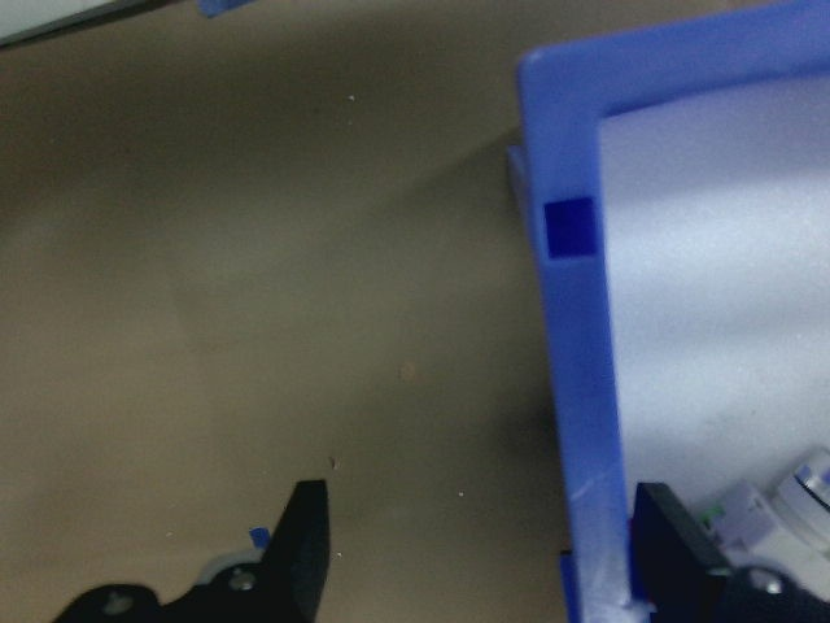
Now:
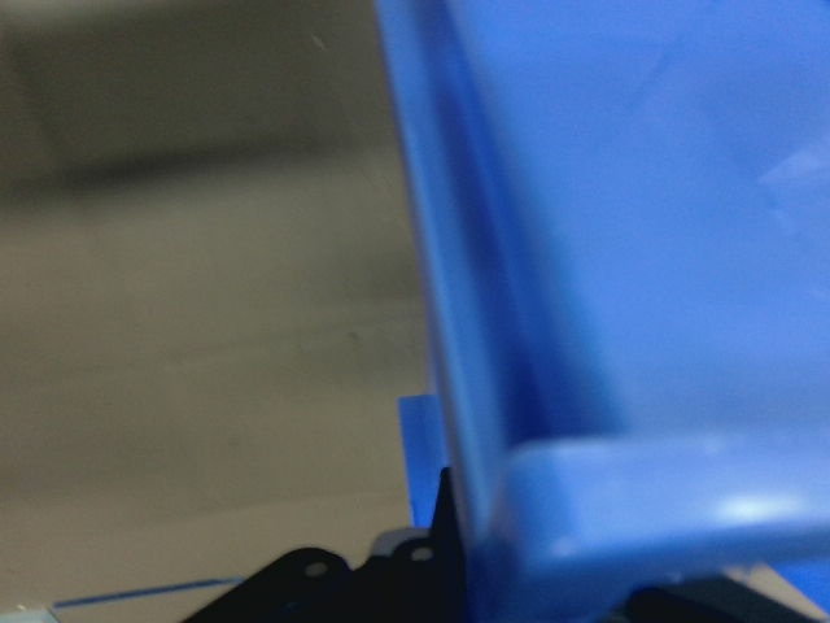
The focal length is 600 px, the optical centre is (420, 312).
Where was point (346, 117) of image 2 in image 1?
out of view
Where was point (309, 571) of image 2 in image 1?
on the gripper
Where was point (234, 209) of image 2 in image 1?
out of view
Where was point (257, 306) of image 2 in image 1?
out of view
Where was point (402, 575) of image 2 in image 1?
on the gripper
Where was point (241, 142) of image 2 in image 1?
out of view
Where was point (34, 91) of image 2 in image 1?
out of view
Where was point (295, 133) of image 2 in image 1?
out of view
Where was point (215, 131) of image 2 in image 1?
out of view
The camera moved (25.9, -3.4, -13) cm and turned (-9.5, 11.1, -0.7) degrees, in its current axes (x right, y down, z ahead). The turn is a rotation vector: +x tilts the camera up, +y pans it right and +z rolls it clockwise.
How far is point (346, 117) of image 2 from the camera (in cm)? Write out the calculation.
In image 1: out of view, so can't triangulate
Depth ≈ 34.1 cm
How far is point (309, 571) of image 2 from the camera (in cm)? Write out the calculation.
In image 1: it moves with the camera, so can't triangulate
Depth ≈ 10.7 cm
